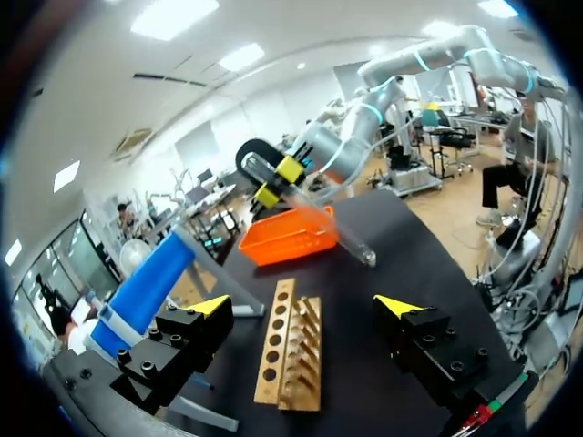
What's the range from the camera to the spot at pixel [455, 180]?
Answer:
76.2 inches
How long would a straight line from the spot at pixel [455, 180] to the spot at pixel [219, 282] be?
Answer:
110.9 inches
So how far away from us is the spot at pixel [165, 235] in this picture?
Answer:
101.0 inches
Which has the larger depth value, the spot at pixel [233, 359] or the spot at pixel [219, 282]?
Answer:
The spot at pixel [219, 282]
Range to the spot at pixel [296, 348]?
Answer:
10.3 inches
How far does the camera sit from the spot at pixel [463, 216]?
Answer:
55.1 inches
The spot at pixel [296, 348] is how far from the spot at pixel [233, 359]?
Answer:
7.2 inches
